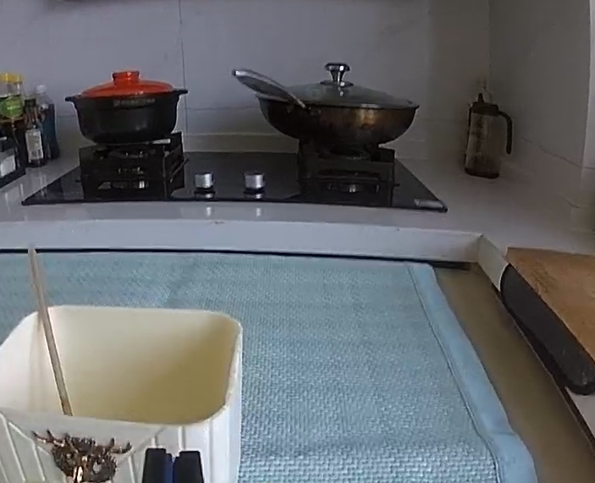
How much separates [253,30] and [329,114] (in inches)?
18.36

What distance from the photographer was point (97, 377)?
1.215ft

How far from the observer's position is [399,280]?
29.22 inches

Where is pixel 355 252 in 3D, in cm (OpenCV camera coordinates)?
(9.0, 1.5, 79.9)

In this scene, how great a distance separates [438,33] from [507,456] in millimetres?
1115

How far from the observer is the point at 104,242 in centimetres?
78.3

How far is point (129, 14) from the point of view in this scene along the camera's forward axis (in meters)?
1.201

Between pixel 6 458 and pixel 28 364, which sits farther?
pixel 28 364

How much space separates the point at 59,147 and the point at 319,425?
1.133 metres

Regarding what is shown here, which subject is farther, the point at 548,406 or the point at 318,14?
the point at 318,14

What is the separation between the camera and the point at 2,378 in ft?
0.975

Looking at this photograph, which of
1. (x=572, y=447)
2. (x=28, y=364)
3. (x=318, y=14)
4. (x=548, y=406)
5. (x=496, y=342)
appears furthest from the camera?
(x=318, y=14)

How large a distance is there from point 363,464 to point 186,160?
0.914 metres

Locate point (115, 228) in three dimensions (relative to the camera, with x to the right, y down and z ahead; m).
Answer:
(-0.281, -0.023, 0.777)

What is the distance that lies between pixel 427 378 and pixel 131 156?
74.8 centimetres

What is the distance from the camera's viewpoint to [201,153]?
49.86 inches

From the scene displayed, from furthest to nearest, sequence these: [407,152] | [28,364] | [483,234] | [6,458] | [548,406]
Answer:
1. [407,152]
2. [483,234]
3. [548,406]
4. [28,364]
5. [6,458]

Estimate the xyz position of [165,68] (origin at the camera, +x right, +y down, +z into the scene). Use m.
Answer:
(-0.314, -0.452, 1.255)

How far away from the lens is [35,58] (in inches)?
47.82

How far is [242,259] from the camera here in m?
0.770

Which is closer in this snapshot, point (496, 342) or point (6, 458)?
point (6, 458)

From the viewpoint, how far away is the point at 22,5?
1.162 metres

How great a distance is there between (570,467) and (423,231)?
1.468 feet
